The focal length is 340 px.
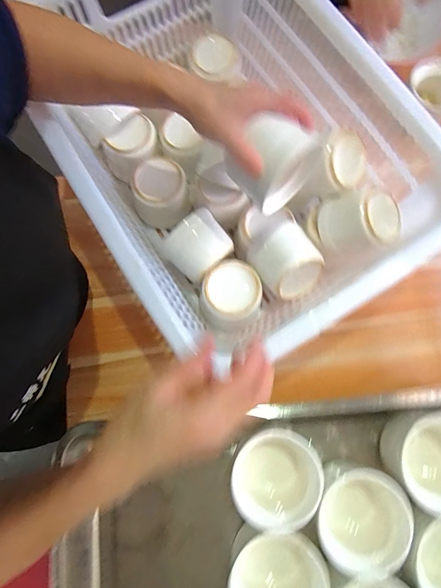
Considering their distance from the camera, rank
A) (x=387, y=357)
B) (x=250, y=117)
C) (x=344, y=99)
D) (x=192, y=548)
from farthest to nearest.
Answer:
1. (x=387, y=357)
2. (x=344, y=99)
3. (x=192, y=548)
4. (x=250, y=117)

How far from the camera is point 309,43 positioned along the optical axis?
0.478m

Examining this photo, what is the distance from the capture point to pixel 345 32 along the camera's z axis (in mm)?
432

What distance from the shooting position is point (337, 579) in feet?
1.202

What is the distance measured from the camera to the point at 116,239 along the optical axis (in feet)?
1.202

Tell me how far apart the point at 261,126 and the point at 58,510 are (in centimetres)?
37.8

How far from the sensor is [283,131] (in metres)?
0.352

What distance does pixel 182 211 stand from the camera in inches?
22.43

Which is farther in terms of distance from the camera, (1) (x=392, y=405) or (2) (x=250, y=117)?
(1) (x=392, y=405)

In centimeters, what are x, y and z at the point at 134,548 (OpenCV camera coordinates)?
(-10.2, 30.2, 40.0)

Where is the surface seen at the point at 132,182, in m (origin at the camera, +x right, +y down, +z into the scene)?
(-0.133, -0.168, 0.508)

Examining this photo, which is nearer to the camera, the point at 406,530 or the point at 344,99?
the point at 406,530

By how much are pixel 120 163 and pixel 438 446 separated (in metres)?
0.603

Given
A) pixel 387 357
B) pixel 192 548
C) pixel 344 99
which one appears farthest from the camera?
pixel 387 357

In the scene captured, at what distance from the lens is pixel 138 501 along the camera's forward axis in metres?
0.414

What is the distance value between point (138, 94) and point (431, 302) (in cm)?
52.1

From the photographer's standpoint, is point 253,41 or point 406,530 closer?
point 406,530

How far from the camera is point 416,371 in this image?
507 mm

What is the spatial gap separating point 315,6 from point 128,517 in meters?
0.696

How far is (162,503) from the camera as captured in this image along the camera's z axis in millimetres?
419

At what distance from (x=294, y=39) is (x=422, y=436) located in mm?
578

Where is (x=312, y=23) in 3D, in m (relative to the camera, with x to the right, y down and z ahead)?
(0.125, -0.369, 0.460)

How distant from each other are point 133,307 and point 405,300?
448mm
